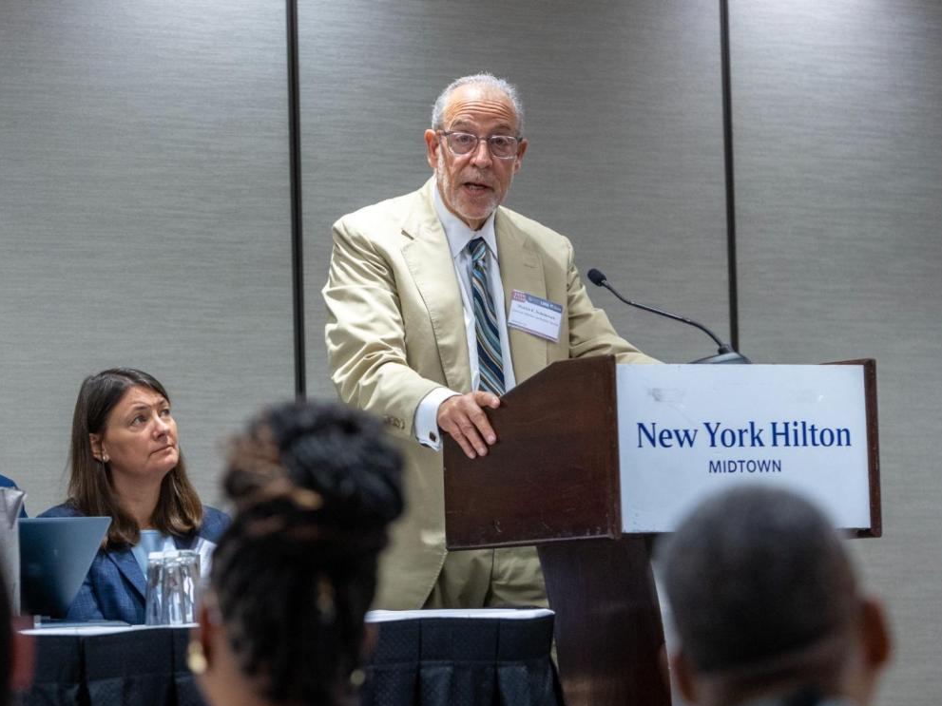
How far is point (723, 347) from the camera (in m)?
5.977
